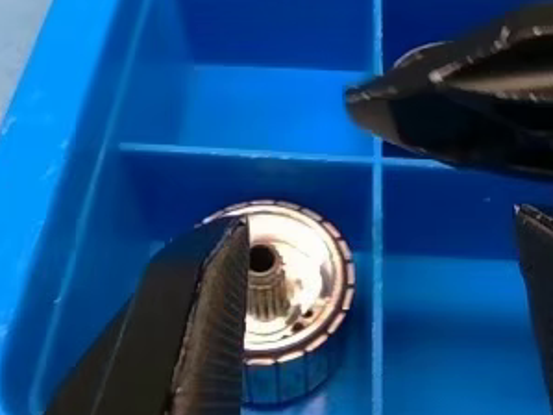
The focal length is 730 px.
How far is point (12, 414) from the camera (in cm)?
9.3
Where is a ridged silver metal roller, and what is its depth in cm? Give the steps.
Pixel: (302, 260)
Opposite edges: (272, 200), (311, 391)
Size in pixels = √((311 − 272)² + (391 − 200)²) = 195 px
Actual size ≈ 3.9 cm
Distance from the camera = focal length × actual size ÷ size in pixels = 730 × 3.9 ÷ 195 = 14.6 cm
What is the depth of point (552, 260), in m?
0.095
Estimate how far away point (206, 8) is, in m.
0.188
